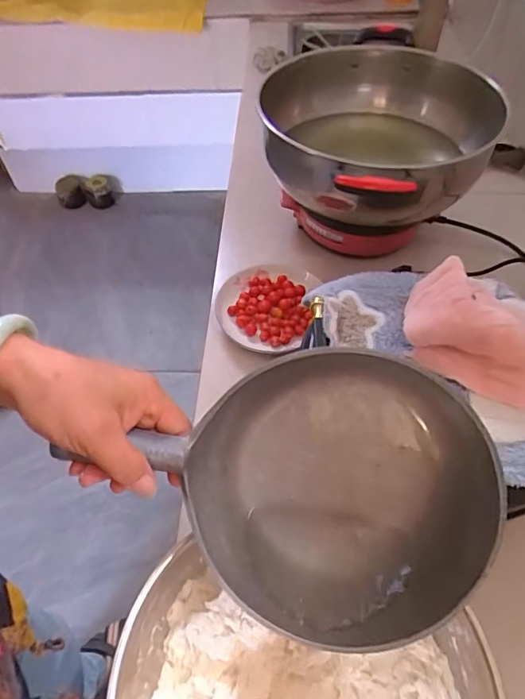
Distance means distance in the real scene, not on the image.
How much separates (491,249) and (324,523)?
643mm

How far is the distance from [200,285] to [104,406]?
1.417 metres

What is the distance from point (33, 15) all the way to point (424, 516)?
1.660 metres

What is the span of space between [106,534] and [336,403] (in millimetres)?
1037

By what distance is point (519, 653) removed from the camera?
502 millimetres

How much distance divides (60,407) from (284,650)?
0.316 metres

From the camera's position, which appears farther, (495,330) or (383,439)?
(495,330)

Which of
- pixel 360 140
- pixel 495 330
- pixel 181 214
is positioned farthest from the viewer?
pixel 181 214

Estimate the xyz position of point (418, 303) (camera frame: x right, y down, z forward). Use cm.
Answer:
(16.4, -4.9, 50.0)

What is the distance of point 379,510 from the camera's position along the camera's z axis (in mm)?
381

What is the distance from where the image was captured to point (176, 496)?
125.6 cm

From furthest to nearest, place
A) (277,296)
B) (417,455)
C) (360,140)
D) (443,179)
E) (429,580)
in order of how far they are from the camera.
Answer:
(360,140)
(277,296)
(443,179)
(417,455)
(429,580)

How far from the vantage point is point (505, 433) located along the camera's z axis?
0.453m

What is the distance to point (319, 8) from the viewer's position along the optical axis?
142.6 cm

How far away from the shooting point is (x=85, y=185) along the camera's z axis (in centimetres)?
182.4

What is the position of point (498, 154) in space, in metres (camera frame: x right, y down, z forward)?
(0.464, -0.385, 0.935)

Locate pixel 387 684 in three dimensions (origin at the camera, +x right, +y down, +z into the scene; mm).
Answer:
(117, 314, 445)

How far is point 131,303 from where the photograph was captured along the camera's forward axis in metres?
1.754

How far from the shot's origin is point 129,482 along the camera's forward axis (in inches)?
12.27

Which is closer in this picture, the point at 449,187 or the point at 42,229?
the point at 449,187

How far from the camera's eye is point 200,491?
1.137 feet

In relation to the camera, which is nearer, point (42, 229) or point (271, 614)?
point (271, 614)

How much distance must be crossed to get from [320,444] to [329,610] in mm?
123
